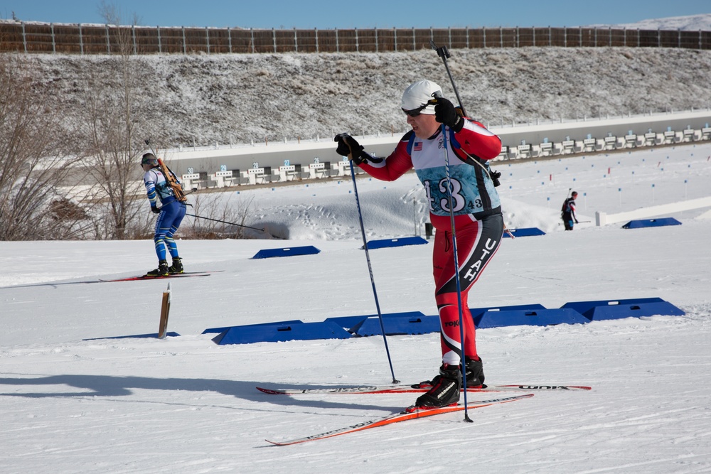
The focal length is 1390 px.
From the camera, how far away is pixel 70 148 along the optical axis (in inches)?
1996

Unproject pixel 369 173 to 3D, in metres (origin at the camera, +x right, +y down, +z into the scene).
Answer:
(0.08, -0.39, 8.47)

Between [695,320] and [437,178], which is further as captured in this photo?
[695,320]

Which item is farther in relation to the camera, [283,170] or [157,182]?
[283,170]

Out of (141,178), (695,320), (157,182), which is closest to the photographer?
(695,320)

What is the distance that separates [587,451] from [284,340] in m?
6.01

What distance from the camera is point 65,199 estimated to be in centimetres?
4072

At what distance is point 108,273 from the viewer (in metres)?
24.0

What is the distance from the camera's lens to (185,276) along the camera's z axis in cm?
2128

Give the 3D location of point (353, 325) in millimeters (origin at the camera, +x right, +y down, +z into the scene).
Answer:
(-23, 812, 12687)

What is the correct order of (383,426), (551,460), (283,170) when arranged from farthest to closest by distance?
(283,170)
(383,426)
(551,460)

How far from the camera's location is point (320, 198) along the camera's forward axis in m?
48.1

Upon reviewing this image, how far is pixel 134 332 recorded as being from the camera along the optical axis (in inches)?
528

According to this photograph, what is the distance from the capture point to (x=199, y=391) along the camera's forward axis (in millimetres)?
8234

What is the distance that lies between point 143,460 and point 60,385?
310 centimetres

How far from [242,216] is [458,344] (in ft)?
134

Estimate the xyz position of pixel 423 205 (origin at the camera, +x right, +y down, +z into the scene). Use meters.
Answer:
(2.07, -0.95, 42.25)

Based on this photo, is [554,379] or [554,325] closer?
[554,379]

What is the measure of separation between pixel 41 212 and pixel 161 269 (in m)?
18.1

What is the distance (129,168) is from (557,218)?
15.9 meters

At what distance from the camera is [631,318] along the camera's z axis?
11797 mm

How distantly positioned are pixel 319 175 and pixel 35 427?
67.3 metres

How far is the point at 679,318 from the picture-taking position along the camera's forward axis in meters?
11.6
